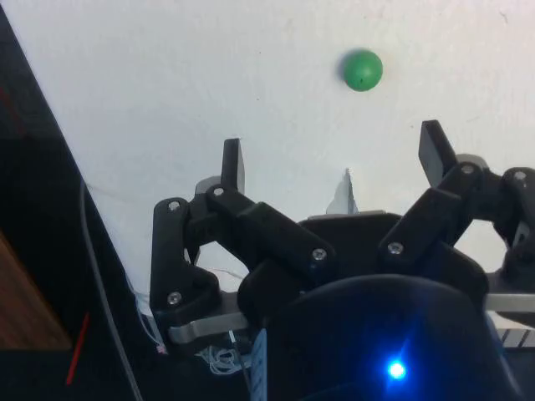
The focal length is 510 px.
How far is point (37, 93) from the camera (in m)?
1.62
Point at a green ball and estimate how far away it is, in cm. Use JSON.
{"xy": [361, 70], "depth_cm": 54.9}
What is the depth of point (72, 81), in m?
0.61
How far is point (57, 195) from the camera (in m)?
1.48
